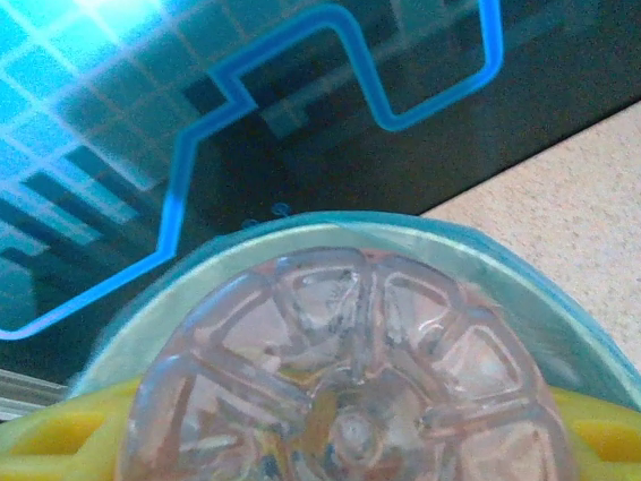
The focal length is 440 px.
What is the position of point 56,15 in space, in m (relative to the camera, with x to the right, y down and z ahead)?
(-0.167, -0.142, 0.280)

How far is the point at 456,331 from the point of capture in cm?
7.3

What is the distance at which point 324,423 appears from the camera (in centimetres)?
6.4

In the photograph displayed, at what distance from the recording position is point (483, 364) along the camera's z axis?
0.226 ft

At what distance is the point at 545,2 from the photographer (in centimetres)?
37.0

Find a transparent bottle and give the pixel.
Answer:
[347, 418]

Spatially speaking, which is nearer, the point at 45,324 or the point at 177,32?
the point at 177,32

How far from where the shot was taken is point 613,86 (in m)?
0.47

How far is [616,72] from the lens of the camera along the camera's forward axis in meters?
0.46

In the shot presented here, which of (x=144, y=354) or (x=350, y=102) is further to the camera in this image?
(x=350, y=102)

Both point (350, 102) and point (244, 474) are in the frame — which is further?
point (350, 102)

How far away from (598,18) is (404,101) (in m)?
0.20

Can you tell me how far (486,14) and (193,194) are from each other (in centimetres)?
30.4

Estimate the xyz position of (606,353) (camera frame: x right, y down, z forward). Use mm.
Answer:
(99, 39, 148)

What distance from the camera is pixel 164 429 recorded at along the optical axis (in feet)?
0.21

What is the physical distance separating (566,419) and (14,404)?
65.2cm

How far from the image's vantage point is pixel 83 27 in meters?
0.29

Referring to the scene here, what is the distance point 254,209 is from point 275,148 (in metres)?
0.08
